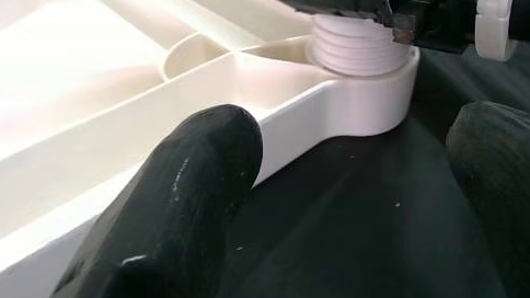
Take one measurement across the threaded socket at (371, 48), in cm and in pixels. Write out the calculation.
Actual size ≈ 4.7 cm
Edge pixels: (311, 42), (411, 52)
Apparent size = √((411 - 311)² + (52 - 42)²) = 100 px
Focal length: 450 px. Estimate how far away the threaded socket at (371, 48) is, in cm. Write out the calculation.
Depth = focal length × actual size / apparent size = 450 × 4.7 / 100 = 21.1 cm
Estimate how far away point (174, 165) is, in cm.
6.9
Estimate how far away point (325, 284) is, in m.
0.17
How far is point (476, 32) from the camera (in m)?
0.15
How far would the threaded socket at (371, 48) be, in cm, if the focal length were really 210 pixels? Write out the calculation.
Depth = focal length × actual size / apparent size = 210 × 4.7 / 100 = 9.9 cm
